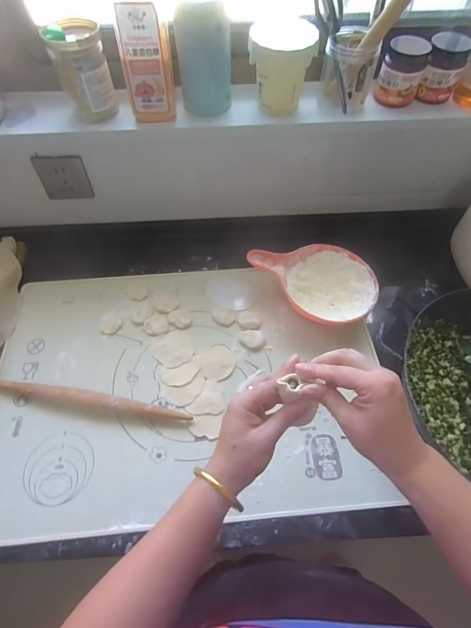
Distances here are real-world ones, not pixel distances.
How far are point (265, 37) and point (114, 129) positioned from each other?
294 millimetres

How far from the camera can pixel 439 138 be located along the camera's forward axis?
670 millimetres

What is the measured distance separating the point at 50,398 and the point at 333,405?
18.13 inches

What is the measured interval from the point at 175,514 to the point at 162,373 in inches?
12.00

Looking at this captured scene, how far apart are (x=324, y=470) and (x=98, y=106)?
0.678 metres

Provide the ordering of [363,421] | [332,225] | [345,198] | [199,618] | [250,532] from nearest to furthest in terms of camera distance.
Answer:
[363,421] < [199,618] < [250,532] < [345,198] < [332,225]

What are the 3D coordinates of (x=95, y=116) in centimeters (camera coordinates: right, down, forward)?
(-23.5, -33.3, 60.5)

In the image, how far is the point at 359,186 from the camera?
81.3 cm

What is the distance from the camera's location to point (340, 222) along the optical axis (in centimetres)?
102.7

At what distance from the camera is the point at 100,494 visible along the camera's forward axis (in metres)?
0.514

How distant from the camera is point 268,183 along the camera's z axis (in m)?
0.860

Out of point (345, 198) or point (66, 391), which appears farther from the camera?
point (345, 198)

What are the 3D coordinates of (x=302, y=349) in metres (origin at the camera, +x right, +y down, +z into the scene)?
(0.119, 0.063, 0.633)

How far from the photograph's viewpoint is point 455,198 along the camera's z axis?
28.03 inches

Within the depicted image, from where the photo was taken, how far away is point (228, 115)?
64.1cm

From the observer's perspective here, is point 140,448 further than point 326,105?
No

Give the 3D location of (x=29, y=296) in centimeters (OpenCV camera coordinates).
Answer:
(-40.4, -3.4, 70.5)

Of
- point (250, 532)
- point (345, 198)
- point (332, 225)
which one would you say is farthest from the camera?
point (332, 225)

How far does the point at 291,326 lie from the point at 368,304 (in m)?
0.138

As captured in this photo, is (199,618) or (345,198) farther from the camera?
(345,198)

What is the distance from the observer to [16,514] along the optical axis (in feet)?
1.630

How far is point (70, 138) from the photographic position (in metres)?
0.625

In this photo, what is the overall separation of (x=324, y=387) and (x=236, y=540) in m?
0.292
